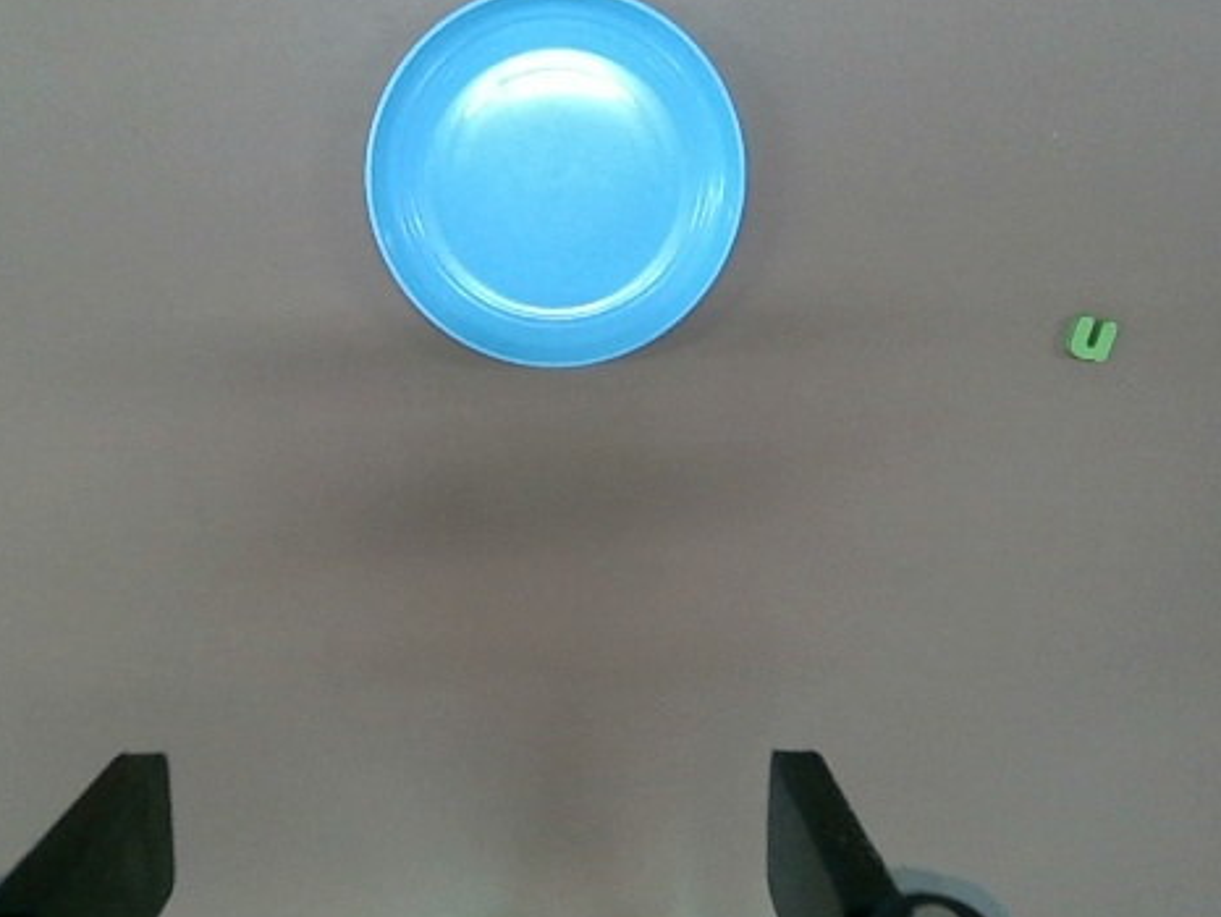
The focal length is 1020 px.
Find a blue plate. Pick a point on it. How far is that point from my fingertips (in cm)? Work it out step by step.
Where the fingertips would meet: at (473, 775), depth ≈ 16.4 cm
Blue plate: at (556, 150), depth ≈ 53.9 cm
Forward = object depth - fingertip depth = 53.9 - 16.4 = 37.5 cm
Right of the fingertips ≈ 2.1 cm
Down from the fingertips ≈ -19.0 cm
Total distance = sqrt(forward^2 + right^2 + down^2) = sqrt(37.5^2 + 2.1^2 + (-19.0)^2) = 42.1 cm
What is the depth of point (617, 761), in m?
0.642
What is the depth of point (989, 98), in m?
0.537
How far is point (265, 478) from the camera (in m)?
0.592
